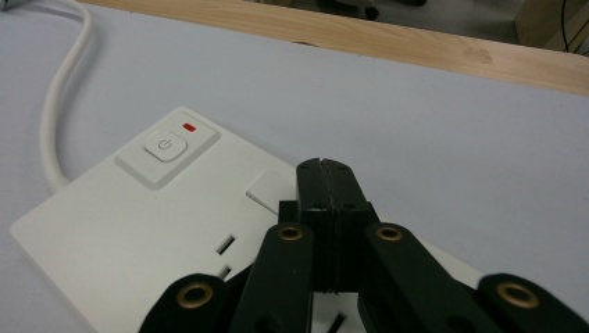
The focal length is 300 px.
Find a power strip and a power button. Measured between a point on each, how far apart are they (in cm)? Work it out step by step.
Power strip: pixel (164, 217), depth ≈ 11.0 cm
Power button: pixel (166, 146), depth ≈ 12.9 cm
Difference in the image plane ≈ 2.8 cm
Depth difference = 12.9 - 11.0 = 1.9 cm
Distance = √(difference in the image plane² + depth difference²) = √(2.8² + 1.9²) = 3.4 cm
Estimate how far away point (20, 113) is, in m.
0.181
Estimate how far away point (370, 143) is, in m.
0.167
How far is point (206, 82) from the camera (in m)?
0.200
